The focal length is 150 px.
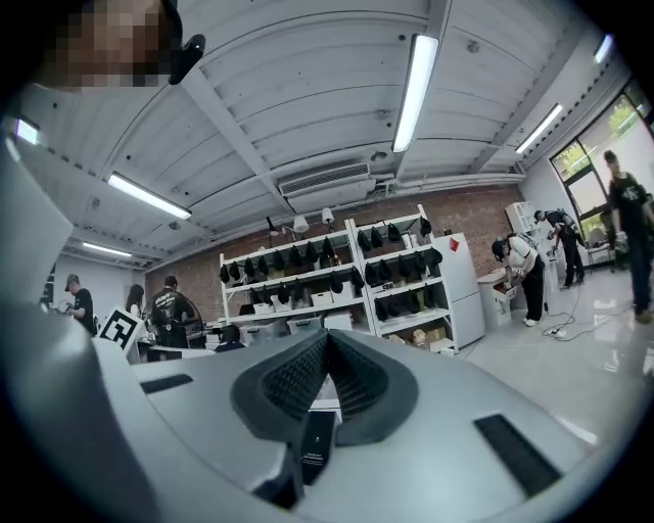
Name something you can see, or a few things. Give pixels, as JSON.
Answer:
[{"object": "phone", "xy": [312, 441]}]

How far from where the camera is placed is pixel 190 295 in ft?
10.09

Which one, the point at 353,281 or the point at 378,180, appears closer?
the point at 353,281

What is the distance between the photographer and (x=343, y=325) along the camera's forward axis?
1.82m

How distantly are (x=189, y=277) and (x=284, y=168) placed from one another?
3.66m

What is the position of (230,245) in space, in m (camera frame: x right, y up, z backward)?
(-2.201, 0.236, -3.135)

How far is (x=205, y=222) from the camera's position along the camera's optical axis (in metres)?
2.84

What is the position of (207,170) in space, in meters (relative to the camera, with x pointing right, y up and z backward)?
(-1.683, 1.205, -1.671)

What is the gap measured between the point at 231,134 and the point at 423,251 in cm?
263.0

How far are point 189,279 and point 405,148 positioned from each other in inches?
201.48

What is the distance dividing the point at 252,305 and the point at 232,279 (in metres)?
0.60

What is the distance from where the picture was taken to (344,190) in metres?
2.38

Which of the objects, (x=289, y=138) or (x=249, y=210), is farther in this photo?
(x=249, y=210)

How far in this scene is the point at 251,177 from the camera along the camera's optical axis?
1.91m

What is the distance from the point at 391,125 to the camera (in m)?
1.57

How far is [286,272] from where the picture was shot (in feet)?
7.52

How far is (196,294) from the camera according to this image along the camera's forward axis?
305.0cm

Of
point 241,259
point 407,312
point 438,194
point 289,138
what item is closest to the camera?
point 289,138
